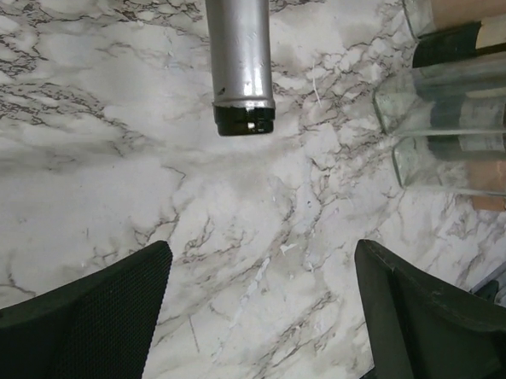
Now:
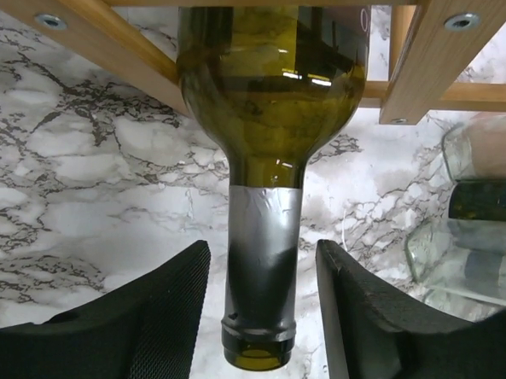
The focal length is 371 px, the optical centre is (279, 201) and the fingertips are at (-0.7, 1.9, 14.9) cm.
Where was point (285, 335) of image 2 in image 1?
[265, 103]
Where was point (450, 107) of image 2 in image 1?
out of view
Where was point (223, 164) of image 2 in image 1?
[195, 6]
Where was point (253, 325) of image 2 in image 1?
[239, 97]
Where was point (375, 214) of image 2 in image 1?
[343, 66]
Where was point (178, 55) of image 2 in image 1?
out of view
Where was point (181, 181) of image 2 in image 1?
[158, 20]
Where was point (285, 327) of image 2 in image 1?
[265, 97]
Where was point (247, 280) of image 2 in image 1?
[231, 58]
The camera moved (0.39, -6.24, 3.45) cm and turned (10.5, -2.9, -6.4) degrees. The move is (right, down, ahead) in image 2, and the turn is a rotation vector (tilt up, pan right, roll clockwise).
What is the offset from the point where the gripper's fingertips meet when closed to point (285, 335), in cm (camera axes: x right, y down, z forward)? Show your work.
Same point in image 1: (265, 103)
Lens distortion: small
Corrected for the turn = (265, 103) rotated by (-10.5, 2.9, 6.4) degrees = (291, 173)
Parallax in y = 173 - 335 = -162 px
Pixels from centre = 173 - 201 = -28 px
Depth = (focal length · move down - pixels from centre · move ahead) / parallax = (371 · (-6.24) - (-28) · 3.45) / (-162) = (-2315.04 - (-96.6)) / (-162) = -2218.44 / (-162) = 13.7 cm
Right of the camera = (x - centre x) · depth / focal length = (285 - 279) · 13.7 / 371 = 0.2 cm
Down from the camera = (y - centre y) · depth / focal length = (335 - 201) · 13.7 / 371 = 4.9 cm
Offset = (right, down, depth) - fingertips = (0.2, 4.9, 13.7) - (-0.7, 1.9, 14.9) = (0.9, 3.0, -1.2) cm
Between the fingers? maybe
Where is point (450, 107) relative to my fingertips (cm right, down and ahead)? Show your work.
Same point in image 1: out of view, so can't triangulate
Depth by eye ≈ 18.7 cm
Right of the camera = (x - centre x) · depth / focal length = (450 - 279) · 18.7 / 371 = 8.6 cm
Down from the camera = (y - centre y) · depth / focal length = (107 - 201) · 18.7 / 371 = -4.7 cm
Offset = (right, down, depth) - fingertips = (8.6, -4.7, 18.7) - (-0.7, 1.9, 14.9) = (9.3, -6.6, 3.8) cm
Between the fingers? no
